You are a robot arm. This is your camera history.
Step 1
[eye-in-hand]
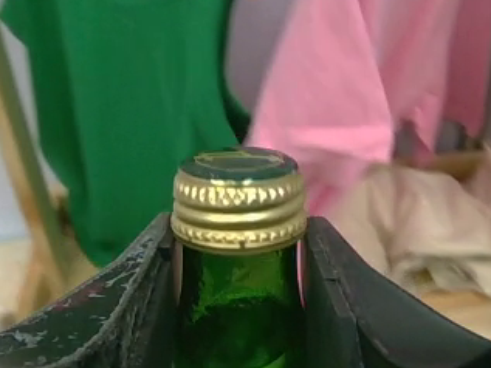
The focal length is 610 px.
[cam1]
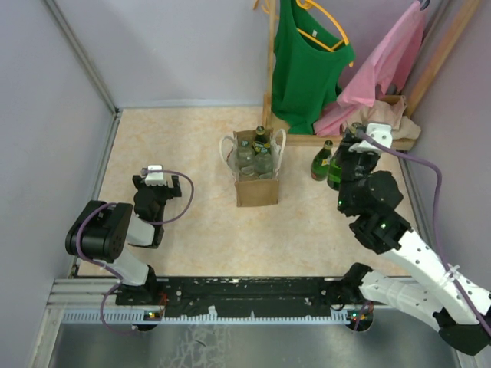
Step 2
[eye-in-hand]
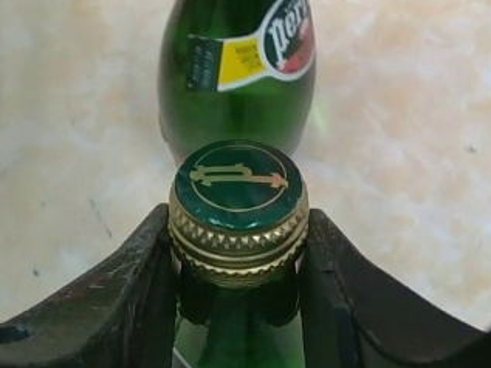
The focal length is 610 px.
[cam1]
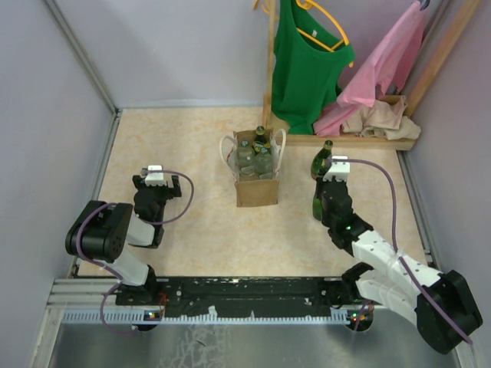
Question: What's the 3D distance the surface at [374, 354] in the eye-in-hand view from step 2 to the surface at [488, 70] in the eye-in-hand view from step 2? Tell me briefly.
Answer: Approximately 13.0 inches.

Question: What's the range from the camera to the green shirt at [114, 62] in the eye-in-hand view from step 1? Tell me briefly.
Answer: Estimated at 18.6 inches.

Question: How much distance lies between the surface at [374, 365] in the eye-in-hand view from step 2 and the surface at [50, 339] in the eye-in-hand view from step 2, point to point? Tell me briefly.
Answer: Just about 1.5 inches.

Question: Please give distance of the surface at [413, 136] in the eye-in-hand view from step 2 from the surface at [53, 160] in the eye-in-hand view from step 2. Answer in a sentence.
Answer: It comes to 7.7 inches.

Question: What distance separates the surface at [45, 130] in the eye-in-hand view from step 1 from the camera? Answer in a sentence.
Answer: I'd estimate 24.2 inches.

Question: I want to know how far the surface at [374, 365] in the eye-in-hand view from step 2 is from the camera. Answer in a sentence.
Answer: It's roughly 2.7 inches from the lens.

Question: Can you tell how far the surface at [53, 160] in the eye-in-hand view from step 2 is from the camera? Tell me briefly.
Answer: About 12.5 inches.

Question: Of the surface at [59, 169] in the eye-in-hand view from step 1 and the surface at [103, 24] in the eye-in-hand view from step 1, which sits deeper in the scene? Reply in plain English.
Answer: Farther: the surface at [59, 169] in the eye-in-hand view from step 1

